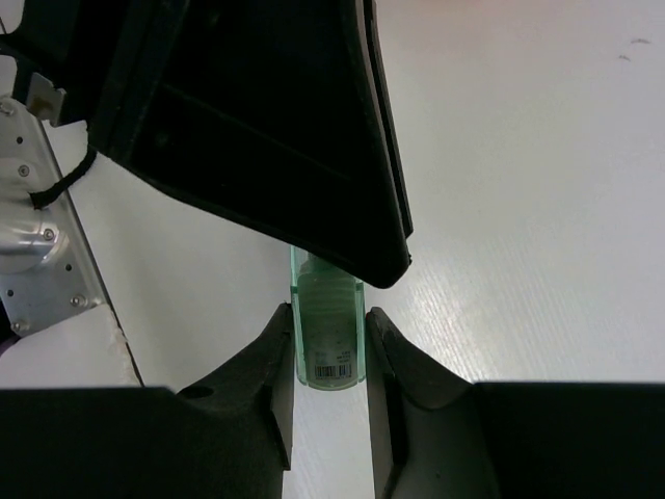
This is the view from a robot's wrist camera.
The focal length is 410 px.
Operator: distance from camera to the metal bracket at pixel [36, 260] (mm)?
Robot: The metal bracket at pixel [36, 260] is at a depth of 346 mm.
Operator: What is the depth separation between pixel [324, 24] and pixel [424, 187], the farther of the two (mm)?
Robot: The range offset of pixel [424, 187] beyond pixel [324, 24] is 240 mm.
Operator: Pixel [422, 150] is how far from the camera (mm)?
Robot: Measured from the camera, pixel [422, 150] is 326 mm away.
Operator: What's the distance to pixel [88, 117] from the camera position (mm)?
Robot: The depth of pixel [88, 117] is 90 mm.
